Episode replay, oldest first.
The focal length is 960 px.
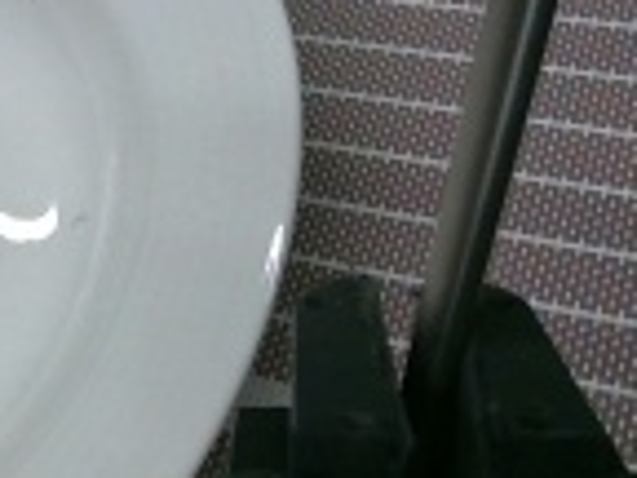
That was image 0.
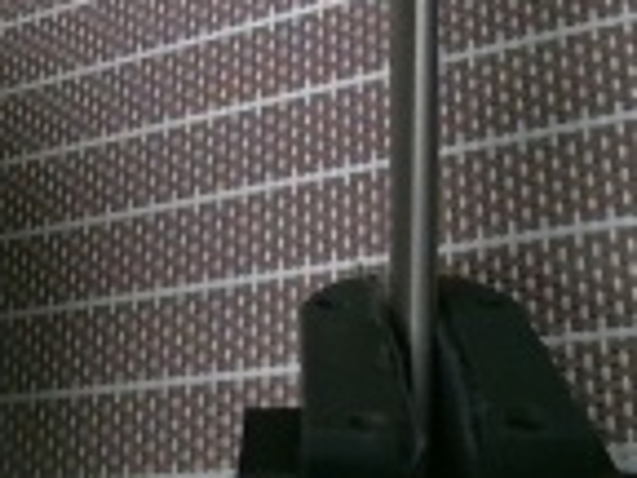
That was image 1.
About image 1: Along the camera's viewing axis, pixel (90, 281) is 14 centimeters out.
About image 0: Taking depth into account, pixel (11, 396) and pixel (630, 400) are 11 centimeters apart.
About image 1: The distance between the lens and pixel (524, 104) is 12 centimeters.
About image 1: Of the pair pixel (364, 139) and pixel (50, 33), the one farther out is pixel (50, 33).
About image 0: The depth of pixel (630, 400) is 16 centimeters.
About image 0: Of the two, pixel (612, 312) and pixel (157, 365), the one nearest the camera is pixel (157, 365).
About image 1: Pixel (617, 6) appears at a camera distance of 12 centimeters.
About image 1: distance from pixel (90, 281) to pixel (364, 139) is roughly 5 centimeters
